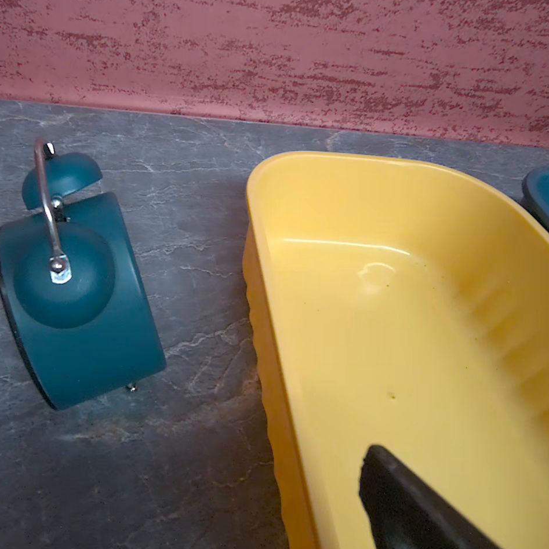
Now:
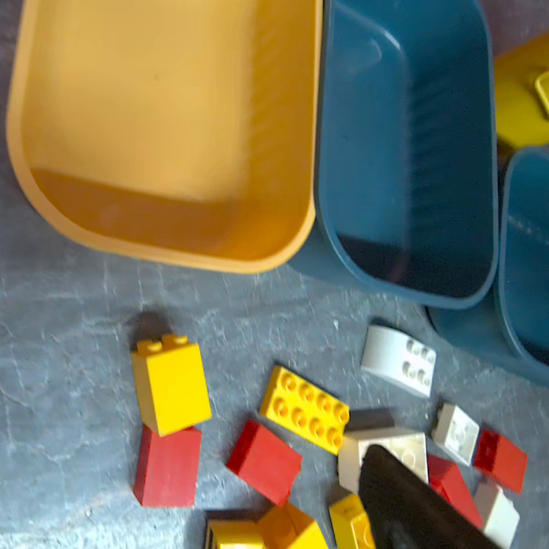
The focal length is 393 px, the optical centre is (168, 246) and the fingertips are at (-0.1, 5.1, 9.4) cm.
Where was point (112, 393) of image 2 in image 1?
out of view
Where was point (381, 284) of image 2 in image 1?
out of view
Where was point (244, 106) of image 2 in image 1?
[514, 402]
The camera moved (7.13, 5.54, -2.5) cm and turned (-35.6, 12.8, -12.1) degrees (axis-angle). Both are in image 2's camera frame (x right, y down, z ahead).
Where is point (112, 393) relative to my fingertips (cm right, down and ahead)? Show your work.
Match in image 1: out of view, so can't triangulate
Depth by eye ≈ 23.0 cm
Right of the camera ≈ -3.3 cm
Down from the camera ≈ 8.1 cm
From the fingertips = (right, down, depth) - fingertips = (-3.3, 8.1, 23.0) - (-0.1, 5.1, 9.4) = (-3.2, 3.0, 13.6) cm
Is that point where the fingertips would close? no
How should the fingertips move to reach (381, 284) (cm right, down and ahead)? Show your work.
Match in image 1: out of view, so can't triangulate
Depth by eye ≈ 22.2 cm
Right of the camera ≈ 12.1 cm
Down from the camera ≈ 2.0 cm
From the fingertips = (right, down, depth) - fingertips = (12.1, 2.0, 22.2) - (-0.1, 5.1, 9.4) = (12.2, -3.1, 12.8) cm
Is that point where the fingertips would close? no
